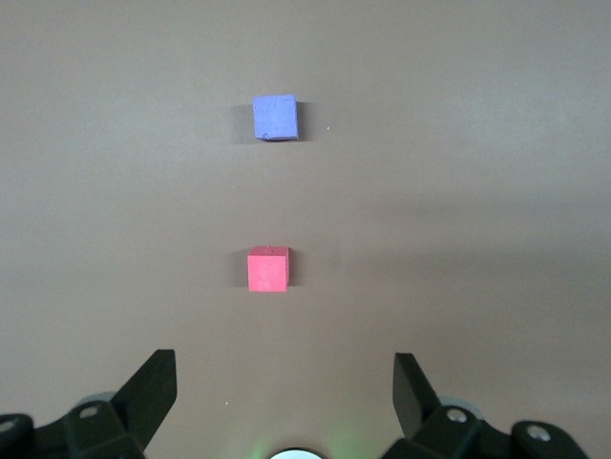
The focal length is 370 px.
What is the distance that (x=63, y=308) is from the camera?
2.191 feet

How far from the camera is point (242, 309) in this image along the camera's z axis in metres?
0.66

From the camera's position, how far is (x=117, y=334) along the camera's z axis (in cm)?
67.6

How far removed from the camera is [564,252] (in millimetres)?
626

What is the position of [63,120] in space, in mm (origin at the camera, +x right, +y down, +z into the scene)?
(-403, -185, 603)

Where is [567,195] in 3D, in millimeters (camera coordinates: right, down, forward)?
(429, -63, 608)

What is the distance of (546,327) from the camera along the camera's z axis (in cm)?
65.3

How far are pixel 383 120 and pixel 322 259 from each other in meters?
0.25

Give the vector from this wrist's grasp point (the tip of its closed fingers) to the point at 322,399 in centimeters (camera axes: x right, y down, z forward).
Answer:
(3.6, 24.8, 52.7)

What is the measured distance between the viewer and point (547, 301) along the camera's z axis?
2.112 ft

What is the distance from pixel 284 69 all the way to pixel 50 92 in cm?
38.2

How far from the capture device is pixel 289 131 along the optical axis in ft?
1.78

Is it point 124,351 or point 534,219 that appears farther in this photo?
point 124,351

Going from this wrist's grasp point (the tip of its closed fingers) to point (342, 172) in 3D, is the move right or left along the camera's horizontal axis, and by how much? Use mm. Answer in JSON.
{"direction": "right", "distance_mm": 66}

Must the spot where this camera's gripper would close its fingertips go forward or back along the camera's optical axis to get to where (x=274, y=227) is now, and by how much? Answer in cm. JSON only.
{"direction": "forward", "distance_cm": 46.6}

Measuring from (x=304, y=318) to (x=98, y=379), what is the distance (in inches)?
16.14

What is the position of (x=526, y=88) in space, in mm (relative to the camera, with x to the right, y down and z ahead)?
(343, -228, 578)

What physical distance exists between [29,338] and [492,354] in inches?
33.53

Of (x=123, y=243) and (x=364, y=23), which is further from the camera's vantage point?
(x=123, y=243)

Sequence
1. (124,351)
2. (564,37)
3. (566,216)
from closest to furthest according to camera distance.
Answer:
(564,37) < (566,216) < (124,351)

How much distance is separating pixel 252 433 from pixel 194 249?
0.38 metres

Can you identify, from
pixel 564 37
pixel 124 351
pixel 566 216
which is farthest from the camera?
pixel 124 351

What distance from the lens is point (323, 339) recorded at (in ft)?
2.19

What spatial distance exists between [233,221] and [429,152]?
0.34m

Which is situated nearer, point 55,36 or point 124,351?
point 55,36

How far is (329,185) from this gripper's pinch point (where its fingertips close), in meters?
0.47

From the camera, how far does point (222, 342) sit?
67.4 centimetres
